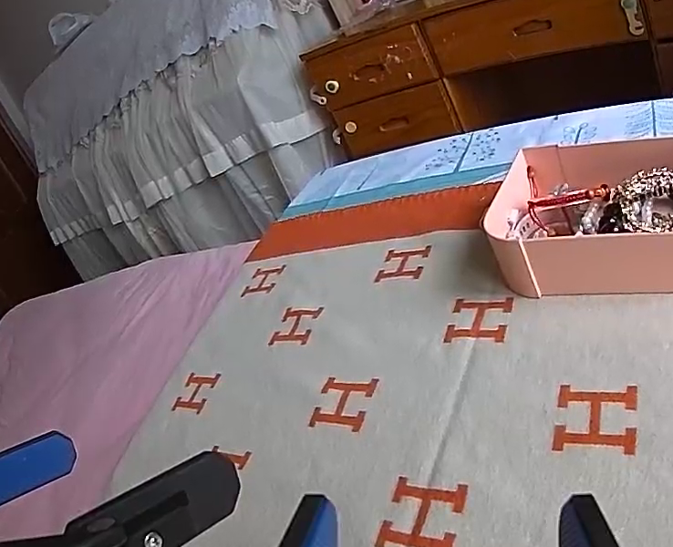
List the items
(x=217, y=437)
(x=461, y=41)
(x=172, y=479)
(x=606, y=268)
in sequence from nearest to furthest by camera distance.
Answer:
(x=172, y=479) → (x=606, y=268) → (x=217, y=437) → (x=461, y=41)

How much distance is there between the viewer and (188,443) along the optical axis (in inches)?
17.24

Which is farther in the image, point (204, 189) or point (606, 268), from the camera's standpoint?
point (204, 189)

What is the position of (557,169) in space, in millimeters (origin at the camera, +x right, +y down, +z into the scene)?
(178, -91, 431)

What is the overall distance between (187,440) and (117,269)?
2050mm

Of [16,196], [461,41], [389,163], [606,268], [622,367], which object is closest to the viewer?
[622,367]

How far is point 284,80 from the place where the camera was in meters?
1.513

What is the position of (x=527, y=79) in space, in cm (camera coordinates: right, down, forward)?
(49.8, -55.0, 141.3)

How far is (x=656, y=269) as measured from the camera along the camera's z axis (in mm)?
300

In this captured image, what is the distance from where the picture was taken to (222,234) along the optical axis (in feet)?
5.978

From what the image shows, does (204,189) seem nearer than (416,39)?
No

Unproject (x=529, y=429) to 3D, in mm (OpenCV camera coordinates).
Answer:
(105, 85, 284)

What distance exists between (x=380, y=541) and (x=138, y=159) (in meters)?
1.749

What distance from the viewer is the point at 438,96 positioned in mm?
1319

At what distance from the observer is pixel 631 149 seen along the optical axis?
38.3 centimetres

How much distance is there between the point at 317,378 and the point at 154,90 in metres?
1.546

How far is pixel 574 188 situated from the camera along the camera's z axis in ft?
1.410

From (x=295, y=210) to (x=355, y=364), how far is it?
34.1 cm

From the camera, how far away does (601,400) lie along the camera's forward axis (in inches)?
10.76

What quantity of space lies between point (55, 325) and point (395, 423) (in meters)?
1.325

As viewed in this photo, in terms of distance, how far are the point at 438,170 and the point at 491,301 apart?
253mm

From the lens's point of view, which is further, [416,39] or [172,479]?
[416,39]

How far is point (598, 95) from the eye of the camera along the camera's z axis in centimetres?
134.0
